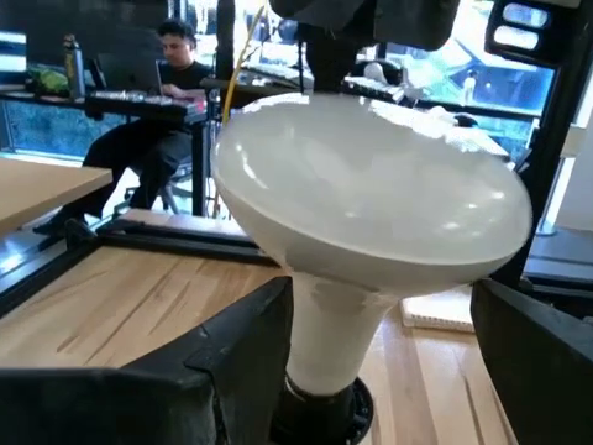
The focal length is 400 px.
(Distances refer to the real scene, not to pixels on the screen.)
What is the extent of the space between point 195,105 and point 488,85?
1993 millimetres

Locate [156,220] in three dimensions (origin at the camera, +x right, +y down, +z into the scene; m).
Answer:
(-0.271, -0.003, 0.812)

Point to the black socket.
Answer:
[324,412]

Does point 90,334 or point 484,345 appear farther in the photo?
point 90,334

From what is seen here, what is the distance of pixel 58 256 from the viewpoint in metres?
0.645

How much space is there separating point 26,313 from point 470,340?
1.928 feet

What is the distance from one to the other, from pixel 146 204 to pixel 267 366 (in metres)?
2.022

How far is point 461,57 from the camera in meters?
2.573

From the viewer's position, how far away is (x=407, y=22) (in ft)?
0.524

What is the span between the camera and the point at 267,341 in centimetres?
8.4

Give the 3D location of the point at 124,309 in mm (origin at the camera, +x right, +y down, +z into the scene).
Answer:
(-226, 115, 550)

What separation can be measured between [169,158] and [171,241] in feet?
4.137

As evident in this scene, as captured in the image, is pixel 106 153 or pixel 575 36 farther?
pixel 106 153

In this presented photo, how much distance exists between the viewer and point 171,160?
1.900m

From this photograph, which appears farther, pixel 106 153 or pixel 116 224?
pixel 106 153

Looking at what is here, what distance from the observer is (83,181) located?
0.830 meters

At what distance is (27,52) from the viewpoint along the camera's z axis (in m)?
1.872

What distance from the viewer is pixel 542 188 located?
0.565 metres
